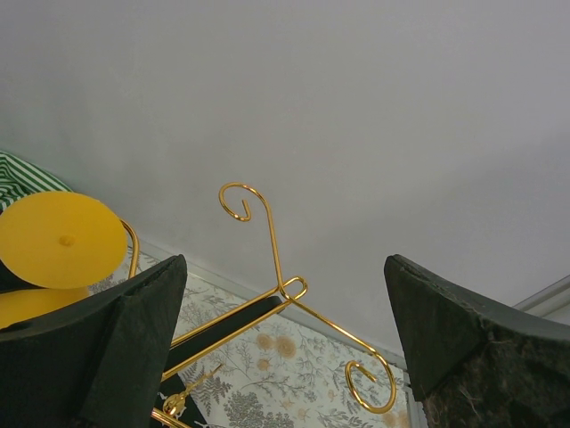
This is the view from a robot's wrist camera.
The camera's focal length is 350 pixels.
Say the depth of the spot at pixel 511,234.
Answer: 49.7 cm
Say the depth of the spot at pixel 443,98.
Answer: 39.0 cm
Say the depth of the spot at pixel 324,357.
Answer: 62.4 cm
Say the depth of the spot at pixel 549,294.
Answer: 54.6 cm
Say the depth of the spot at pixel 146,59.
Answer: 40.8 cm
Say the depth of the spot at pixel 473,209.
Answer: 47.8 cm
